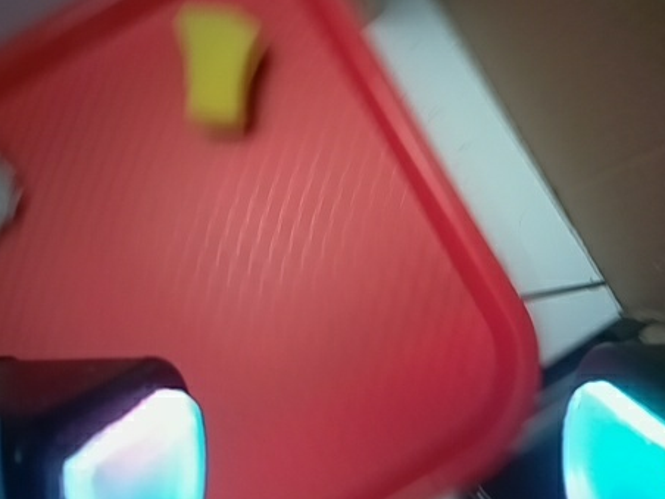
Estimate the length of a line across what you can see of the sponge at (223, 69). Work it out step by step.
Physical size ≈ 3.3 cm
Edges: (186, 69), (255, 69)
Size in pixels = 255 − 186 = 69 px
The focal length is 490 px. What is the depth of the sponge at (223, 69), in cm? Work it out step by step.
Distance = focal length × physical size ÷ size in pixels = 490 × 3.3 ÷ 69 = 23.4 cm
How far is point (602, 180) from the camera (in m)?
0.209
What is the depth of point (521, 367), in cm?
23.3
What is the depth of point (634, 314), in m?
0.244
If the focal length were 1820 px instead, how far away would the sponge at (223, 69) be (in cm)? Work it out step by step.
Distance = focal length × physical size ÷ size in pixels = 1820 × 3.3 ÷ 69 = 87.0 cm
